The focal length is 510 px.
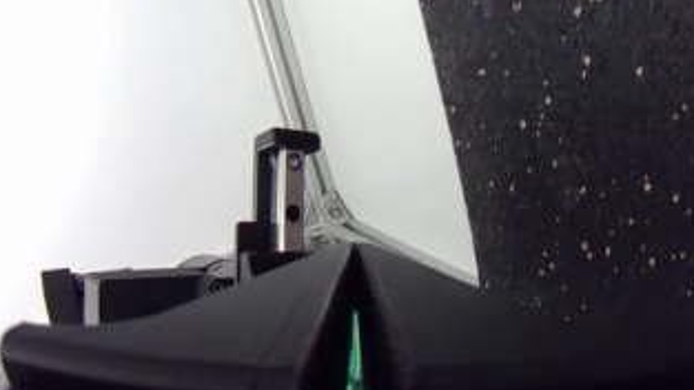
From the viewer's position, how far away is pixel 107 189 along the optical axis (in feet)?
2.250

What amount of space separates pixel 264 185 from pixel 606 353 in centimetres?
16.8

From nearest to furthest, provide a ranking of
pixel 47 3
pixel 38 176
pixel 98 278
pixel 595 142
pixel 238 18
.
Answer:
pixel 98 278, pixel 595 142, pixel 47 3, pixel 38 176, pixel 238 18

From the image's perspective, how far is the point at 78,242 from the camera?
680mm

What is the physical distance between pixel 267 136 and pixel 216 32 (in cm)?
58.3

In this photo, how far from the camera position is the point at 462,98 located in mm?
413

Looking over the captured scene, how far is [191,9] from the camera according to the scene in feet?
2.243

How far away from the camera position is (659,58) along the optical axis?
23.7cm

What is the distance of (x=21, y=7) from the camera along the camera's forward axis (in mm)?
566

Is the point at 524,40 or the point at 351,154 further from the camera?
the point at 351,154

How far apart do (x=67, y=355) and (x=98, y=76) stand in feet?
2.340

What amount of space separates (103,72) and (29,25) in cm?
13.2

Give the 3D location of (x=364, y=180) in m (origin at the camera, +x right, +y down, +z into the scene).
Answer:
(0.024, -0.019, 0.689)

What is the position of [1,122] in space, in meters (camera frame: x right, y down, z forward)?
(-0.492, -0.083, 0.590)

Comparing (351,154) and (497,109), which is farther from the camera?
(351,154)

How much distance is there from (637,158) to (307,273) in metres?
0.276

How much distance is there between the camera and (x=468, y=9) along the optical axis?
35.9 cm

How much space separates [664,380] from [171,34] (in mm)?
744

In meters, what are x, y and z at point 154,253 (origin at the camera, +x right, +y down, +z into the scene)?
(-0.296, 0.097, 0.739)

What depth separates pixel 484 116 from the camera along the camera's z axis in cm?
39.9

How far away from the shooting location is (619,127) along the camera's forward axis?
11.19 inches

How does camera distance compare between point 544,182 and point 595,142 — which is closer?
point 595,142

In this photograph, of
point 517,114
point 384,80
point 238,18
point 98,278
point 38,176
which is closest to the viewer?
point 98,278
